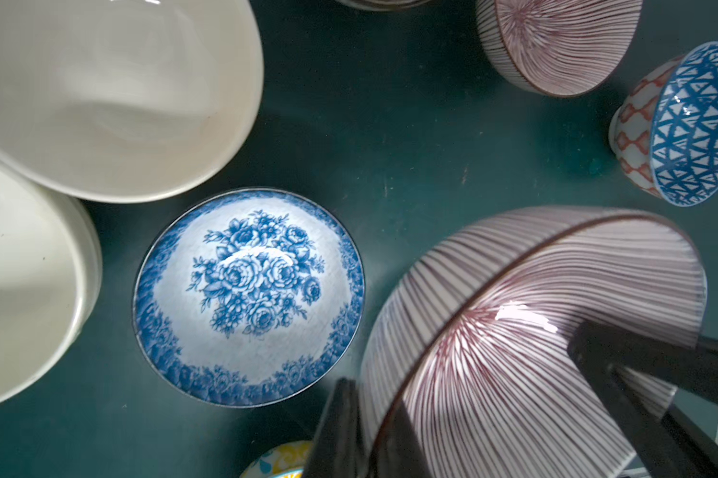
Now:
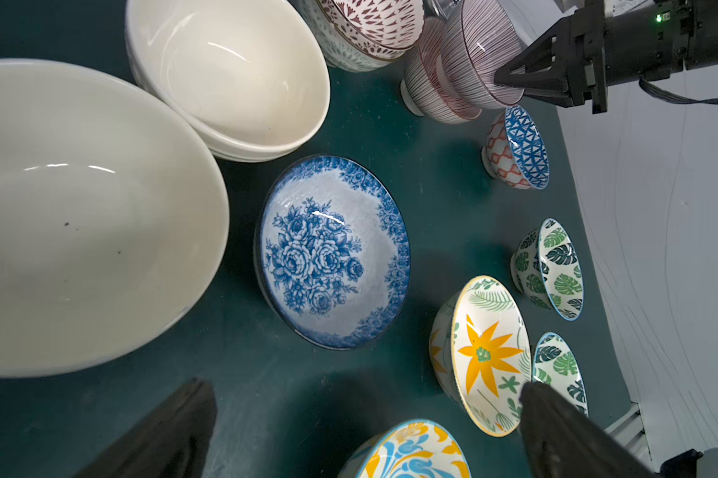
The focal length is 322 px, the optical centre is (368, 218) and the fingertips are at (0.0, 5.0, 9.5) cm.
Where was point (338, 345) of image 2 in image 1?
[231, 401]
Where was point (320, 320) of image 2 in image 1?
[249, 345]
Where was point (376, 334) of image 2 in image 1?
[286, 393]
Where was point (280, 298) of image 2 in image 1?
[204, 320]
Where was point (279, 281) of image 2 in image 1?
[212, 297]
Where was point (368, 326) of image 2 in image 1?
[285, 378]
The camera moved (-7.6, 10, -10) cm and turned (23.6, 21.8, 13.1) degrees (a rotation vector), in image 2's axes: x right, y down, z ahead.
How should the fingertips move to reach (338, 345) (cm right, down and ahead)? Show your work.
Same point in image 1: (231, 401)
Lens distortion: small
Corrected for the turn = (231, 401) rotated by (-23.6, -21.8, -13.1) degrees = (11, 886)
Parallax in y = 886 - 345 = 541 px
Pixels from centre = 886 - 218 = 668 px
Depth = (focal length * move down - pixels from centre * move ahead) / parallax = (322 * 10 - 668 * (-10)) / 541 = (3220 - (-6680)) / 541 = 9900 / 541 = 18.3 cm
Right of the camera: about -1.7 cm
Down from the camera: about 6.7 cm
Offset = (right, down, depth) - fingertips = (-1.7, 6.7, 18.3) - (0.0, 5.0, 9.5) = (-1.7, 1.7, 8.8) cm
If I closed now, would that point be between the fingertips? no
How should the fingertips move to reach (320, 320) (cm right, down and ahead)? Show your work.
Same point in image 1: (249, 345)
Lens distortion: small
Corrected for the turn = (249, 345) rotated by (-23.6, -21.8, -13.1) degrees = (64, 695)
Parallax in y = 695 - 320 = 375 px
Pixels from centre = 695 - 218 = 477 px
Depth = (focal length * move down - pixels from centre * move ahead) / parallax = (322 * 10 - 477 * (-10)) / 375 = (3220 - (-4770)) / 375 = 7990 / 375 = 21.3 cm
Right of the camera: about -3.1 cm
Down from the camera: about 6.3 cm
Offset = (right, down, depth) - fingertips = (-3.1, 6.3, 21.3) - (0.0, 5.0, 9.5) = (-3.1, 1.3, 11.8) cm
If I closed now, would that point be between the fingertips? no
